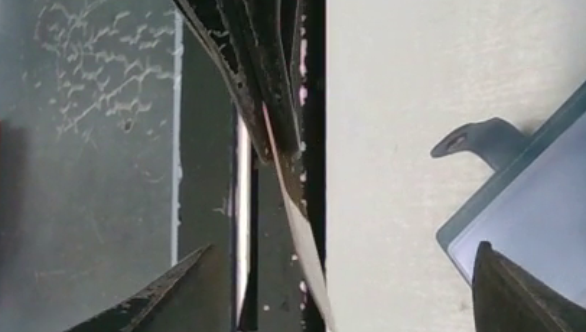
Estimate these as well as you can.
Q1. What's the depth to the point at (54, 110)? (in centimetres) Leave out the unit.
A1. 59.6

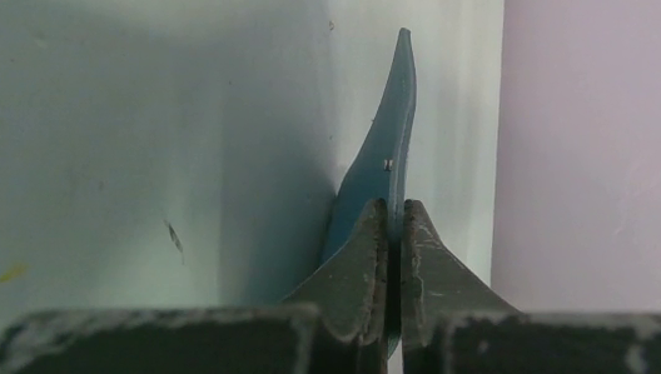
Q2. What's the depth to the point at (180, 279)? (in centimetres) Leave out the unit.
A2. 15.2

